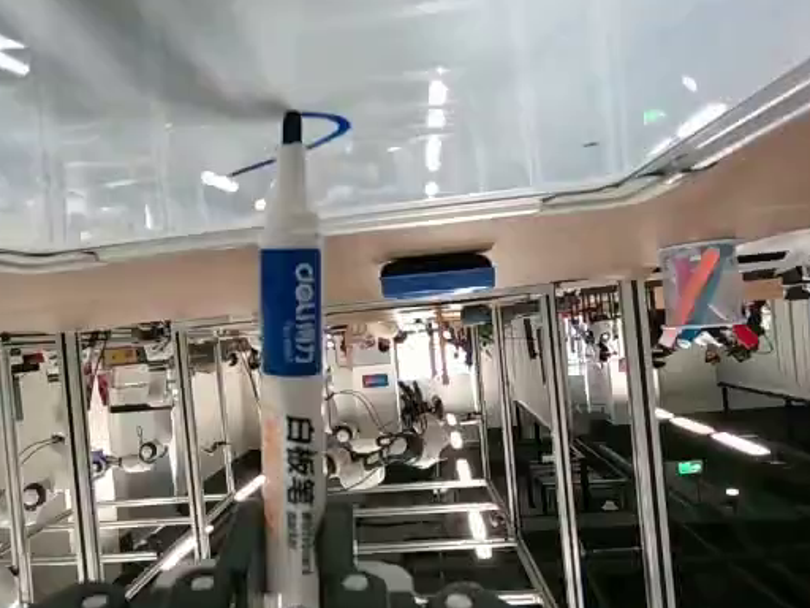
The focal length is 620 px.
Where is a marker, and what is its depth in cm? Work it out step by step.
Position in the image: (290, 241)
Endpoints: (261, 402), (319, 401)
Size in pixels = sqrt((319 - 261)^2 + (402 - 401)^2) = 58 px
Actual size ≈ 1.3 cm
Distance from the camera = focal length * actual size / size in pixels = 620 * 1.3 / 58 = 13.9 cm
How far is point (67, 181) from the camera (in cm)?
18.6
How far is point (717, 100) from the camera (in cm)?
16.6
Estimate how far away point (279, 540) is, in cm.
13.9
